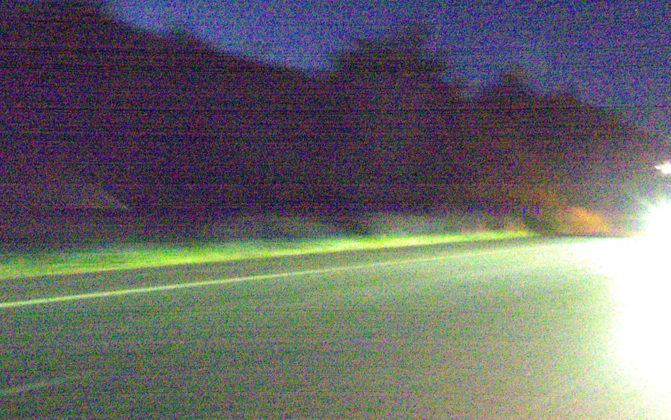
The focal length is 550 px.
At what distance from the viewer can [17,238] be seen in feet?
35.3

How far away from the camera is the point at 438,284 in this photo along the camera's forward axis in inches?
395

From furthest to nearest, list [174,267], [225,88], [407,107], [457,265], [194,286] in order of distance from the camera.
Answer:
[407,107], [225,88], [457,265], [174,267], [194,286]

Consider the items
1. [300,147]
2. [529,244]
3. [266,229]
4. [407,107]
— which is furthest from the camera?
[407,107]

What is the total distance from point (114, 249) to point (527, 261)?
9.96 metres

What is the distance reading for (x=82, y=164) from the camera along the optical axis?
15503mm

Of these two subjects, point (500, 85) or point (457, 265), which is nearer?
point (457, 265)

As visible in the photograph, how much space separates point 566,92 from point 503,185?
65.7 feet

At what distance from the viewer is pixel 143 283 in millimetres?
9371

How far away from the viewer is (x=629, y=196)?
47.2 metres

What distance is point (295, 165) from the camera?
23.6m

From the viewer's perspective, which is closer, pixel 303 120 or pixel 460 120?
pixel 303 120

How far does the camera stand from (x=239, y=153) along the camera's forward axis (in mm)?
19955

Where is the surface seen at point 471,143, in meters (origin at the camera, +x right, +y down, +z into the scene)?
(7.72, -3.70, 32.09)

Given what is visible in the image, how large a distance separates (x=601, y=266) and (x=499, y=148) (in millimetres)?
22135

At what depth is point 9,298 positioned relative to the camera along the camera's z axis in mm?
7825

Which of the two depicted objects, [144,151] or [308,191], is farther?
[308,191]

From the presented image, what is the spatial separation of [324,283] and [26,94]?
41.6 ft

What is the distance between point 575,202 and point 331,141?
18.2 meters

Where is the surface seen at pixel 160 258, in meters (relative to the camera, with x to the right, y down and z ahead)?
(-4.08, 1.09, 12.46)

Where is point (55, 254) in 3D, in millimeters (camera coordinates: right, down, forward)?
(-5950, 904, 11176)

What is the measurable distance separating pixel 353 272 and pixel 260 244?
168 inches

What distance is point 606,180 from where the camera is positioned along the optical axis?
1943 inches
